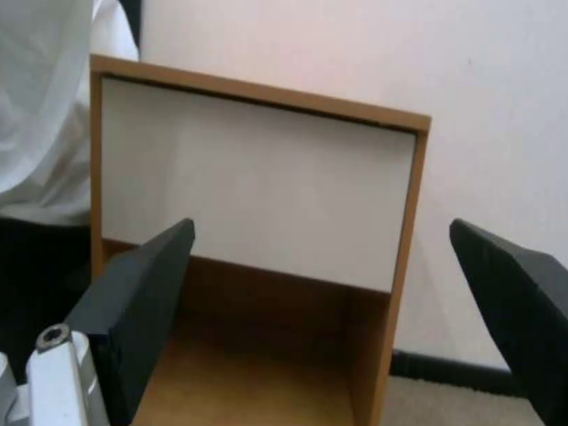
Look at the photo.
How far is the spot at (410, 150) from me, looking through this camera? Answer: About 382 millimetres
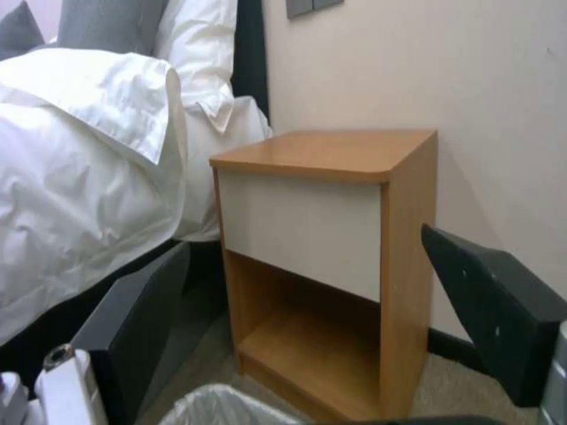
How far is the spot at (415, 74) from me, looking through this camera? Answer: About 659 millimetres
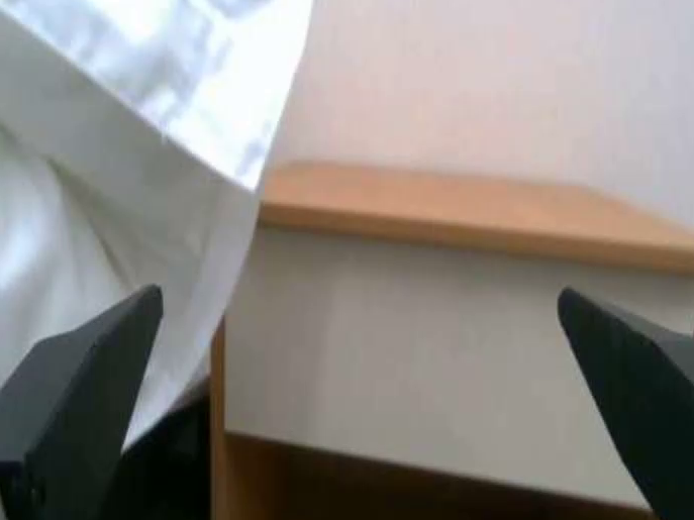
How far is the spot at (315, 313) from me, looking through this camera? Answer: About 414 millimetres
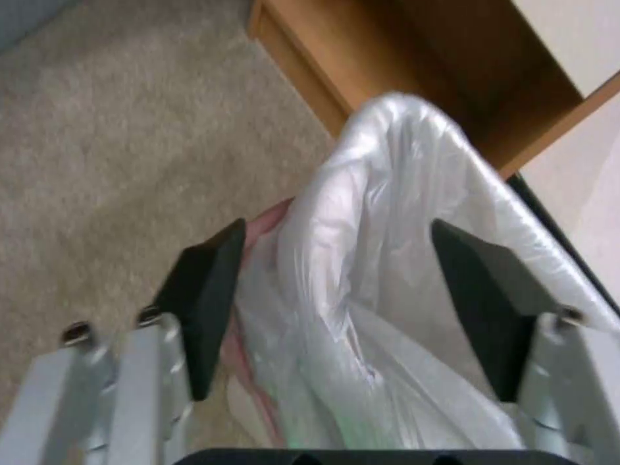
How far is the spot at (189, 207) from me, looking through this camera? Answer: About 395 millimetres
